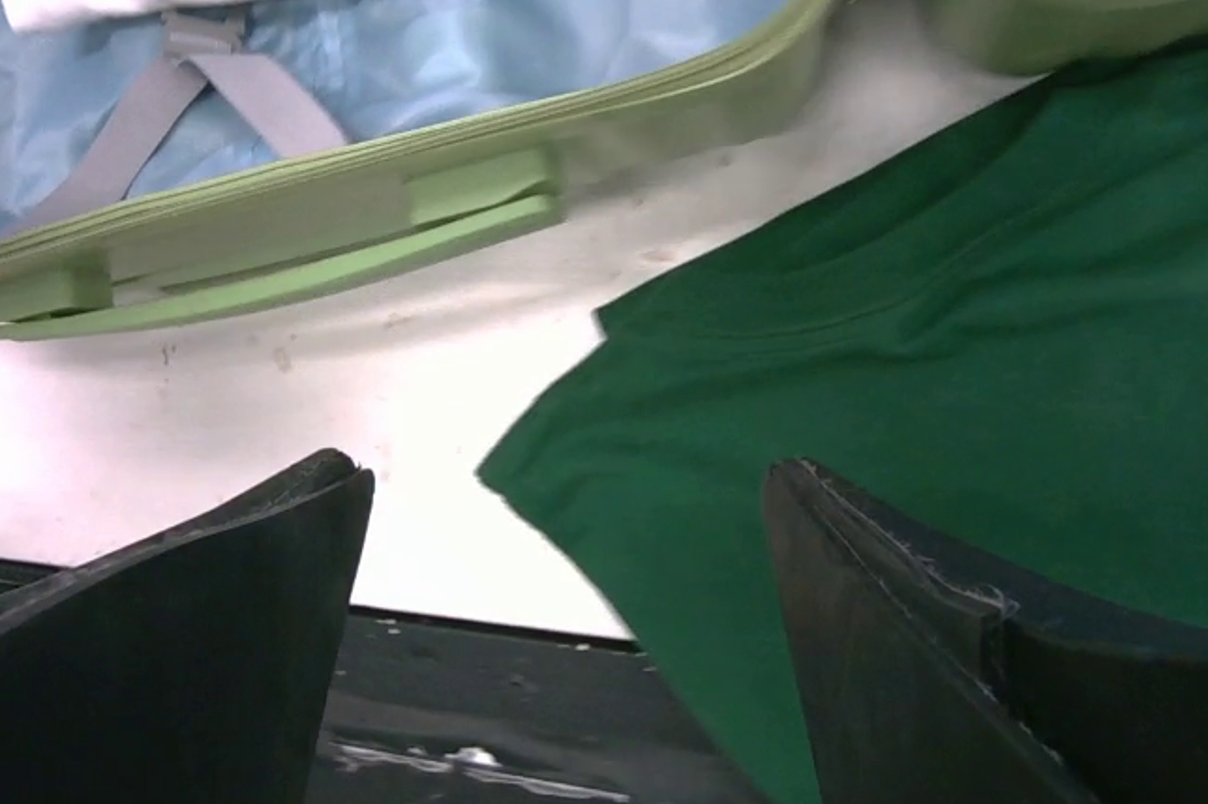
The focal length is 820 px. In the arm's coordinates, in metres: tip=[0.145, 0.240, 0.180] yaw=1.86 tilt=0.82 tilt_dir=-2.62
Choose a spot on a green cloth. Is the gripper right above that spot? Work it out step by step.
Green cloth: pixel (1026, 334)
Going straight down, the gripper lands at: (674, 386)
Error right in the image ≈ 0.119 m
Error up in the image ≈ 0.021 m
Image right, in the arm's axes = (cos(yaw), sin(yaw)) = (cos(1.86), sin(1.86)) = (-0.285, 0.958)
Image up, in the arm's axes = (-sin(yaw), cos(yaw)) = (-0.958, -0.285)
Move = error right × image right + error up × image up = 0.119 × (-0.285, 0.958) + 0.021 × (-0.958, -0.285) = (-0.054, 0.108) m
Goal = tip + move = (0.145, 0.240) + (-0.054, 0.108) = (0.091, 0.348) m
Length of the move = √((-0.054)² + 0.108²) = 0.121 m
Lined up (within 0.02 m)? 0.121 ≥ 0.02, so no
